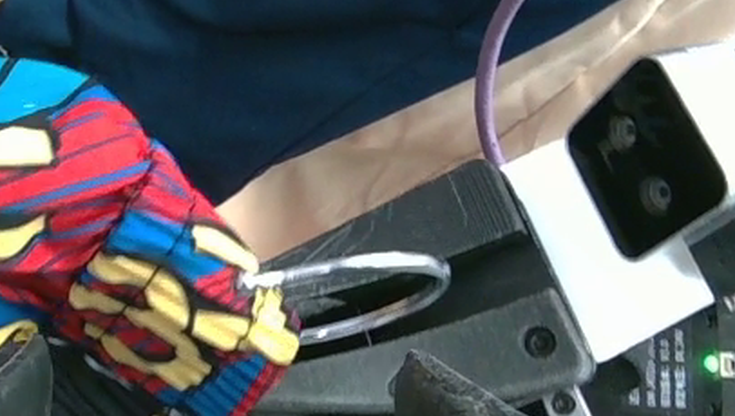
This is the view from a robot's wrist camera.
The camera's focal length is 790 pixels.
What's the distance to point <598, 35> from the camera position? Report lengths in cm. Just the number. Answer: 42.4
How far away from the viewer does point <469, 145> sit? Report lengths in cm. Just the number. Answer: 51.2
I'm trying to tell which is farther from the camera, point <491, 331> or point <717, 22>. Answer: point <717, 22>
